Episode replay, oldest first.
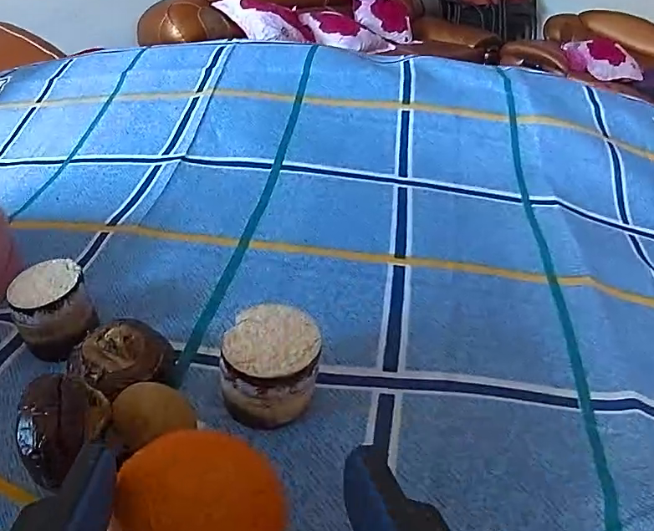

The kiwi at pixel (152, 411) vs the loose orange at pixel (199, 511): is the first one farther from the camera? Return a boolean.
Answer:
true
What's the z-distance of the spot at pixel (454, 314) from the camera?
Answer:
216 millimetres
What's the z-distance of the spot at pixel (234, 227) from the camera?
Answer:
270 millimetres
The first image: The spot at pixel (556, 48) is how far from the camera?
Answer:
2949 millimetres
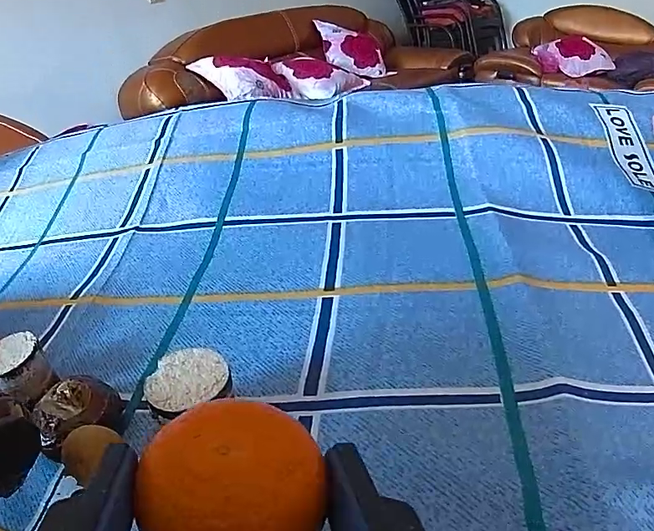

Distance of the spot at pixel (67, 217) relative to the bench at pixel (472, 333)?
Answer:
324 millimetres
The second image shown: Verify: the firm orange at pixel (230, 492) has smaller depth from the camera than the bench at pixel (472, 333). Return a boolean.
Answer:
true
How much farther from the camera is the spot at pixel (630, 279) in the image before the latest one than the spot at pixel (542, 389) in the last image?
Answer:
62 millimetres
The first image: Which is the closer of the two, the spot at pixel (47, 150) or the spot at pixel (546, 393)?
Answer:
the spot at pixel (546, 393)
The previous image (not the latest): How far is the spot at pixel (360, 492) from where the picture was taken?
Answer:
99 millimetres
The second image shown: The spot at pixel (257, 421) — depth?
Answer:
110 millimetres
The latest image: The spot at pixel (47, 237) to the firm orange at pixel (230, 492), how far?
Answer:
346 millimetres
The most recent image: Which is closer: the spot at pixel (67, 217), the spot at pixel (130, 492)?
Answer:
the spot at pixel (130, 492)
